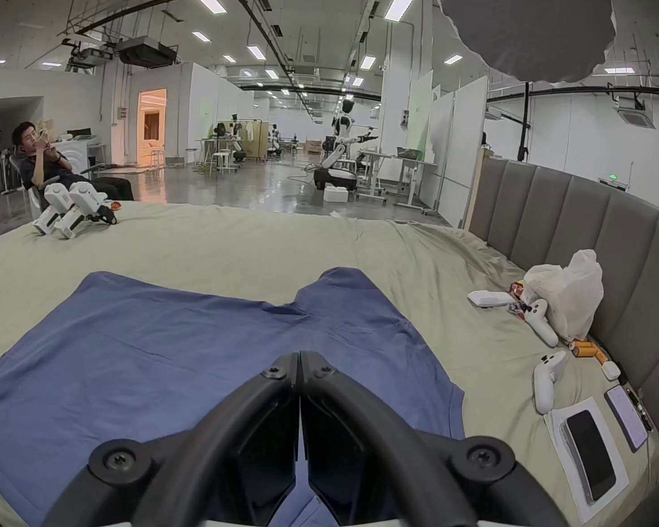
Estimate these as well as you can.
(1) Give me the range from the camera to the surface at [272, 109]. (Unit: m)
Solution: 6.27 m
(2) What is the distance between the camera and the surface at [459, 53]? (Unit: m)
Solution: 4.78 m
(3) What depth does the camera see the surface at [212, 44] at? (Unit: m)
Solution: 4.91 m
